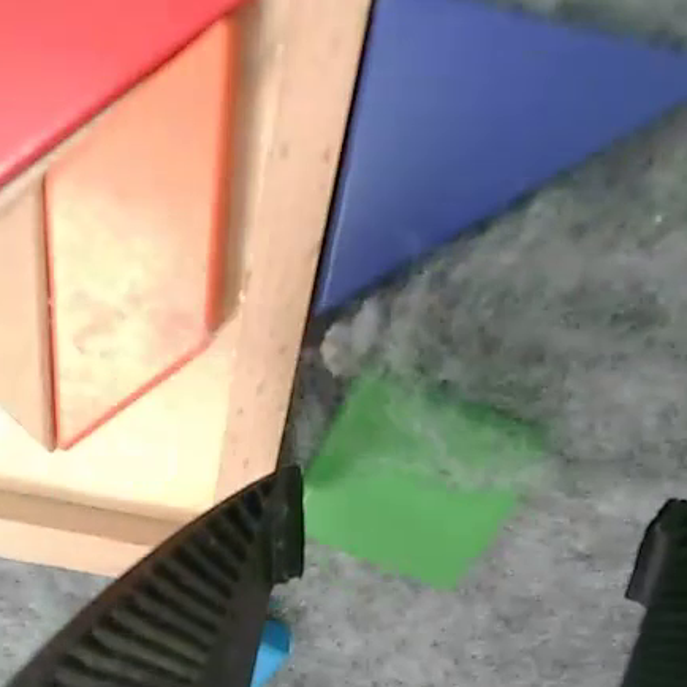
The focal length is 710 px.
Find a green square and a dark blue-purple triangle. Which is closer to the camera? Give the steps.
Green square: at (418, 483), depth ≈ 13.0 cm
Dark blue-purple triangle: at (488, 111), depth ≈ 10.1 cm
Comparison: 10.1 < 13.0
Closer to the camera: dark blue-purple triangle
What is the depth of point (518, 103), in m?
0.101
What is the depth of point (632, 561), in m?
0.147
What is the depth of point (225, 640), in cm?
8.9
